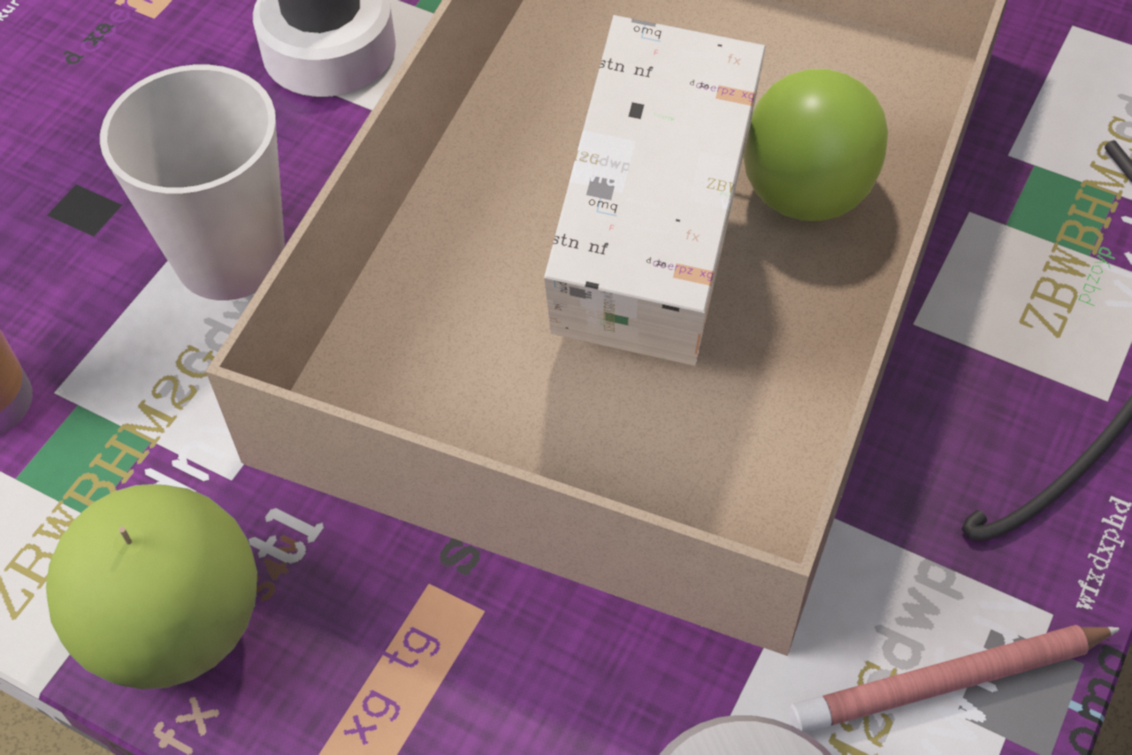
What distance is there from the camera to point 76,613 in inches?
22.59

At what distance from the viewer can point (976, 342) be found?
2.345 feet

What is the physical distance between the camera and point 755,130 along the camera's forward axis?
0.72 meters

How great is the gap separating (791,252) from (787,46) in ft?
0.47

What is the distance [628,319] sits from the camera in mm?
650

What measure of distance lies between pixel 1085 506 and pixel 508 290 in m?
0.29

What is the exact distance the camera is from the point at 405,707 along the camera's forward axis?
0.62m

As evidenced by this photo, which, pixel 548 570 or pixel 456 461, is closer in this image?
pixel 456 461

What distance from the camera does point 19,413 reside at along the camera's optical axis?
69.6 cm

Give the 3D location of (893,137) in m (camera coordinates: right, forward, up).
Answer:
(0.172, 0.785, 0.126)

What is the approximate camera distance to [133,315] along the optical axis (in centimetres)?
73.3

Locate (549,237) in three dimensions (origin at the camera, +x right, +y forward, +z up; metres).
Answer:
(-0.008, 0.751, 0.070)

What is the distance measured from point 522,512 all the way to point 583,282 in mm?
99

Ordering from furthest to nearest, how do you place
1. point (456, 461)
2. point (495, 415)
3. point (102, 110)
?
point (102, 110) → point (495, 415) → point (456, 461)

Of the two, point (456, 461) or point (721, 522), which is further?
point (721, 522)

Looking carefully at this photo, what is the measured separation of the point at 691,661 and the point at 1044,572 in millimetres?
160

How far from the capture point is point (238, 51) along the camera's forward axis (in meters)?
0.83
